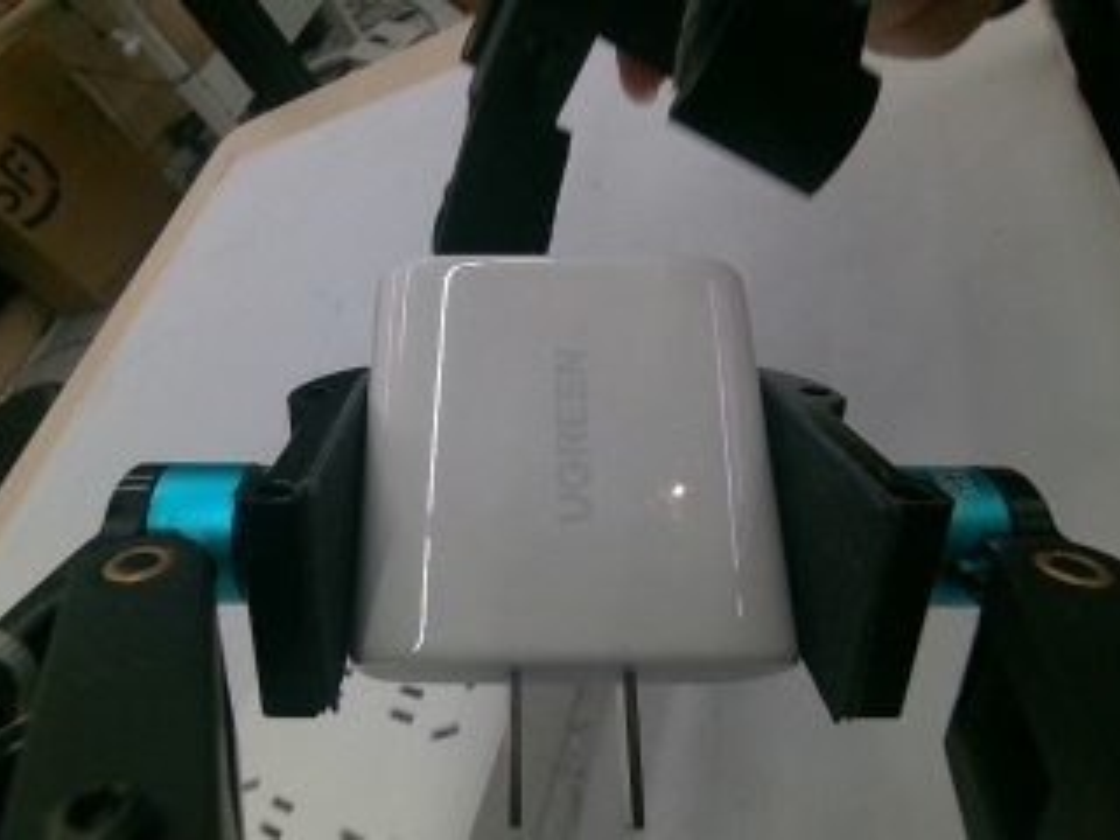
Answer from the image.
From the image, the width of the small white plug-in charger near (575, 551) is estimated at 4.2cm.
